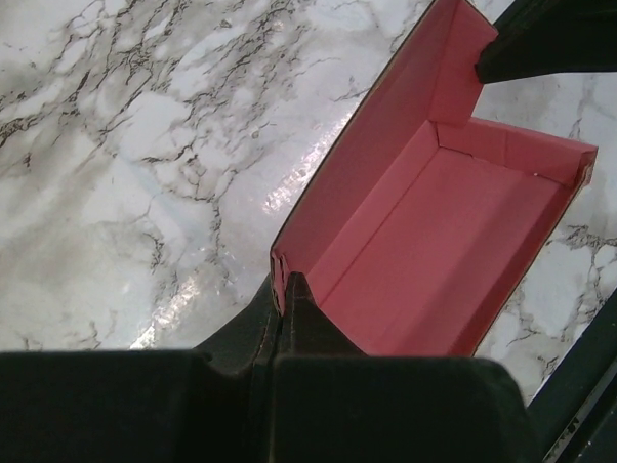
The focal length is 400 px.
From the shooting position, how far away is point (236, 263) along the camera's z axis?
0.213 meters

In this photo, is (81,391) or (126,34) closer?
(81,391)

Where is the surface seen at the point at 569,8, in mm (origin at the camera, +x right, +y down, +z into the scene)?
(86, -73, 131)

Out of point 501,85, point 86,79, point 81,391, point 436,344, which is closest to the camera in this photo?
point 81,391

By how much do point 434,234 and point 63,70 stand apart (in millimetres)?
221

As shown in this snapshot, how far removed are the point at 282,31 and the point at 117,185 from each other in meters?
0.130

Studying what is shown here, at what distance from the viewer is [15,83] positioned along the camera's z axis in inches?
8.38

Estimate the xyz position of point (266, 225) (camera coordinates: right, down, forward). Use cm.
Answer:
(-2.3, -0.3, 21.8)

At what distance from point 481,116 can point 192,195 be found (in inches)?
6.97

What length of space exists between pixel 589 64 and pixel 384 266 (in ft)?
0.404

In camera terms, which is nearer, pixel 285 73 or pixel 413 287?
pixel 413 287

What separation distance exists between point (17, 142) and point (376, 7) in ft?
0.718

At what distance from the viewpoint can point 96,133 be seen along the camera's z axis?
0.214m

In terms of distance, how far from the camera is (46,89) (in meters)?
0.214

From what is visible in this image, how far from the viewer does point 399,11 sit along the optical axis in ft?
0.811

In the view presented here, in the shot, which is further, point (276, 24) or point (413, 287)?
point (276, 24)

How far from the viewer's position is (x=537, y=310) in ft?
0.752

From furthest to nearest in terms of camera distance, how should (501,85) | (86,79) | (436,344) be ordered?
1. (501,85)
2. (86,79)
3. (436,344)

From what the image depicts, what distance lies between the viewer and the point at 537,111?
0.248 meters

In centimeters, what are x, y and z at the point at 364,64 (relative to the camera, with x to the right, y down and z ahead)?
(3.3, -10.0, 23.9)

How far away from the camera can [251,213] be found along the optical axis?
8.57 inches

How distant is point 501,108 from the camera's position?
24.6cm
